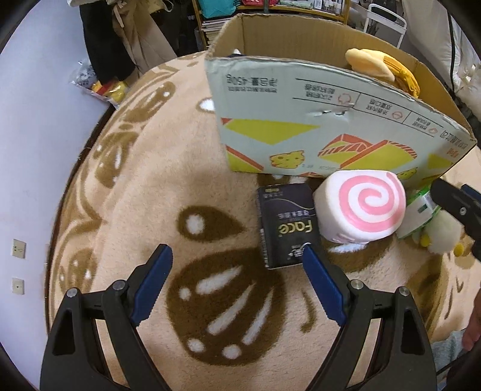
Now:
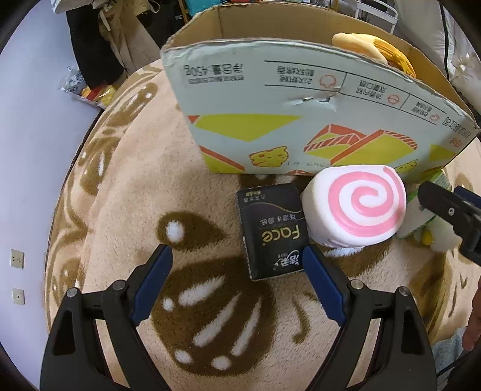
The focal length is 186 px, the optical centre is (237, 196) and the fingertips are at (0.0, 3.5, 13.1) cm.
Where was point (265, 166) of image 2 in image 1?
[282, 167]
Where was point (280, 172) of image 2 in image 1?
[295, 174]
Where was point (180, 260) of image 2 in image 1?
[199, 251]
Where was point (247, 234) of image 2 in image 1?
[265, 227]
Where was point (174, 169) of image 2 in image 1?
[195, 165]
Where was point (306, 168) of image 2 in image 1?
[319, 171]
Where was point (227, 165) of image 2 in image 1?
[247, 164]
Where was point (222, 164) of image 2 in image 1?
[243, 163]
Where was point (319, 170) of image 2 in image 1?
[330, 173]
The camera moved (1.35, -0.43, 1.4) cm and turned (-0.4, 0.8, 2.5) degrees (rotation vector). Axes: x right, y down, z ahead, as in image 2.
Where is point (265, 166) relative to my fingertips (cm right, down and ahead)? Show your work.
Match in image 1: (282, 167)
Lens distortion: small
Corrected for the turn = (282, 167) rotated by (0.4, -0.8, -2.5) degrees = (278, 164)
Shift in x = 278 - 265 = 13 px
Pixels from centre = 278 - 237 = 41 px
Depth = (focal length × move right - pixels from centre × move ahead) / shift = (186 × 1.35 - 41 × 1.4) / 13 = (251.1 - 57.4) / 13 = 193.7 / 13 = 14.9 cm
Right of the camera = (x - centre x) × depth / focal length = (265 - 237) × 14.9 / 186 = 2.2 cm
Down from the camera = (y - centre y) × depth / focal length = (166 - 196) × 14.9 / 186 = -2.4 cm
From the fingertips = (right, down, depth) - fingertips = (2.2, -2.4, 14.9) - (0.0, 3.5, 13.1) = (2.2, -5.9, 1.8) cm
Is that point where the fingertips would close? no
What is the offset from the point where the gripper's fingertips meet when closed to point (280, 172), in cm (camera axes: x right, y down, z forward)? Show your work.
Match in image 1: (295, 174)
Lens distortion: too large to triangulate
Estimated depth ≈ 14.6 cm
Right of the camera = (x - centre x) × depth / focal length = (280 - 237) × 14.6 / 186 = 3.4 cm
Down from the camera = (y - centre y) × depth / focal length = (172 - 196) × 14.6 / 186 = -1.9 cm
From the fingertips = (right, down, depth) - fingertips = (3.4, -1.9, 14.6) - (0.0, 3.5, 13.1) = (3.4, -5.4, 1.5) cm
Is that point where the fingertips would close? no
